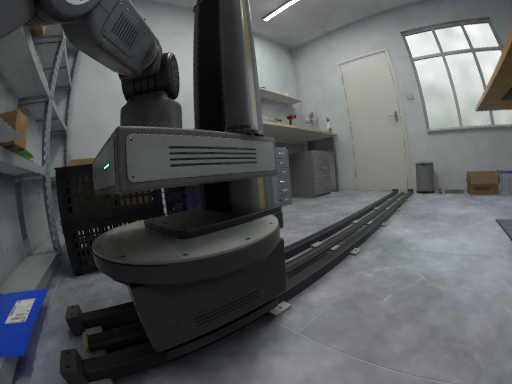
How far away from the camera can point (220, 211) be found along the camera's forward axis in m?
0.544

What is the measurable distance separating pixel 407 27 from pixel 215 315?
142.53 inches

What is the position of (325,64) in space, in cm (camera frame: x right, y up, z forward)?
(114.4, 209.8, 292.7)

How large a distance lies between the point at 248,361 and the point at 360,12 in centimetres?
381.6

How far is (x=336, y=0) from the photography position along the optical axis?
1.907 meters

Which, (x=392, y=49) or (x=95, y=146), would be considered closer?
(x=95, y=146)

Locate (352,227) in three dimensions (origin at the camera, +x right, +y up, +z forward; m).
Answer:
(0.525, -0.193, 1.062)

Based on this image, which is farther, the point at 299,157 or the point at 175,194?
the point at 299,157

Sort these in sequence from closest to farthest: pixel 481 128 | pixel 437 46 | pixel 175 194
pixel 175 194
pixel 481 128
pixel 437 46

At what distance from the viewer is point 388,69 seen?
2197 mm

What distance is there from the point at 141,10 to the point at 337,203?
3.202m

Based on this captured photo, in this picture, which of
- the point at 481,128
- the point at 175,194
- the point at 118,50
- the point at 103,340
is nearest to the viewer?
the point at 118,50

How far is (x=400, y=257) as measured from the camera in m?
0.656

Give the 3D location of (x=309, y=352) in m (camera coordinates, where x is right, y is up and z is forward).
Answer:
(0.106, -0.318, 0.327)

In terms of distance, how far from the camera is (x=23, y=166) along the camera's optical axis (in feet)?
1.459

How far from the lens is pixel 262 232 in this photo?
1.209ft

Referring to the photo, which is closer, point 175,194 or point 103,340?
point 103,340

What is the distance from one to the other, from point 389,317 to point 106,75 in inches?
101.51

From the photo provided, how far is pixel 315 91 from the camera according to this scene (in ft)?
10.431

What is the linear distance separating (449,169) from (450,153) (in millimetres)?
198

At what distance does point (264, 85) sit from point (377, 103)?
166.8 centimetres

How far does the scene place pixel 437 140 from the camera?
1.900m

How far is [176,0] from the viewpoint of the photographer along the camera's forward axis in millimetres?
1763
